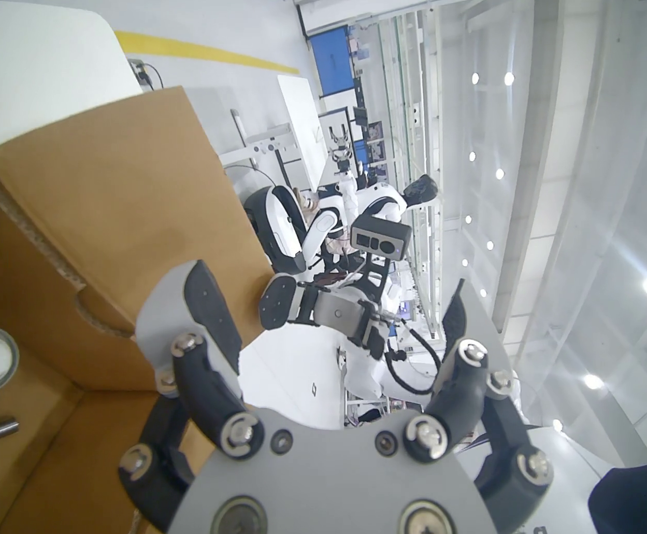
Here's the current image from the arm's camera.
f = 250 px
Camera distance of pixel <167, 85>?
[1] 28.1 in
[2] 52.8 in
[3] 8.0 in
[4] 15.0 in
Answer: 2
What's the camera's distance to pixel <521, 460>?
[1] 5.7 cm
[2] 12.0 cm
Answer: 1
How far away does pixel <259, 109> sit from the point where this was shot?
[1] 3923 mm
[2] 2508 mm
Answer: 2
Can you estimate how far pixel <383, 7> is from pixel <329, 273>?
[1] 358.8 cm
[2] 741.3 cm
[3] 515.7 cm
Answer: 3
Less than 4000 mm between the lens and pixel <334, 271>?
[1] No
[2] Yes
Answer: 2
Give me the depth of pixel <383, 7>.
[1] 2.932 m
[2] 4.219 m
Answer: 2
